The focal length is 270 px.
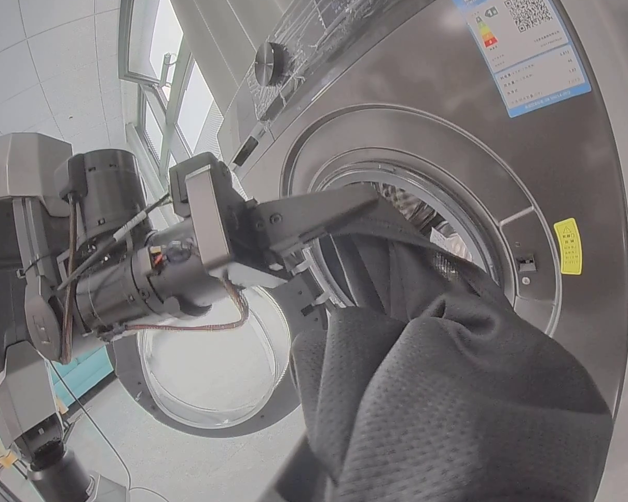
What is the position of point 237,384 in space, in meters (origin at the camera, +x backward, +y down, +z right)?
(-0.487, 0.258, -0.153)

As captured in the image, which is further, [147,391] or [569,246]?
[147,391]

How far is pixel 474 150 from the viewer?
202mm

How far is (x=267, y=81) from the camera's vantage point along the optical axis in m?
0.317

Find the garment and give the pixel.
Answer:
(464, 421)

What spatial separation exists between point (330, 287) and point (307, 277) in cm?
5.0

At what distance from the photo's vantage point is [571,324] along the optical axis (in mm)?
190

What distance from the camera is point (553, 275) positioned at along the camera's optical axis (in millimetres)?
191

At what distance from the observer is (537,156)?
160 mm

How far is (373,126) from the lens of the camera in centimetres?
27.2

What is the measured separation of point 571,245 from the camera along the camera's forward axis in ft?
0.543

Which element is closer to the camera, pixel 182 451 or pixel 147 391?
pixel 147 391

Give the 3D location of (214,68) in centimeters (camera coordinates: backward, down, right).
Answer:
(-107.8, -83.4, -47.6)

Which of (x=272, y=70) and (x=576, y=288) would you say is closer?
(x=576, y=288)

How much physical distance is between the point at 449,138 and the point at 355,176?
5.22 inches

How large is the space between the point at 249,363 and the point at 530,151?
1.716 ft

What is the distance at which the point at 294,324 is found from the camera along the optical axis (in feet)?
1.715

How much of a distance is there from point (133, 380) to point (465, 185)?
0.644 m
